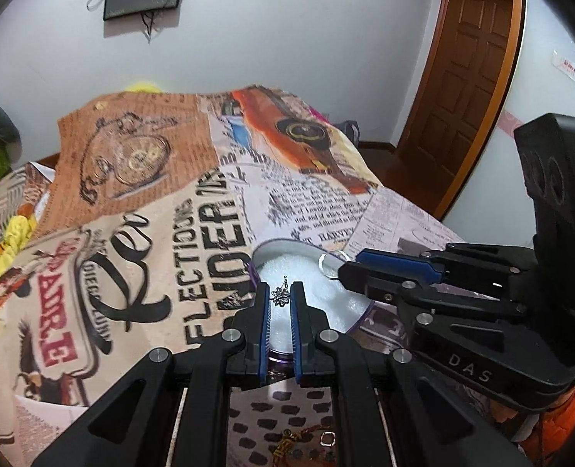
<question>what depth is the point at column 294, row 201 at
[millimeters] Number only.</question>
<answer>278</answer>
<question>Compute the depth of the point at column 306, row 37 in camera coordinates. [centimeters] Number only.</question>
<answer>106.1</answer>
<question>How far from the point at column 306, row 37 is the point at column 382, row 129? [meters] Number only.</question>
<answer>1.131</answer>
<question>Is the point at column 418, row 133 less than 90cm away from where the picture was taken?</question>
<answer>No.</answer>
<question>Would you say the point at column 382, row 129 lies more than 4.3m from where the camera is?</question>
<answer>No.</answer>
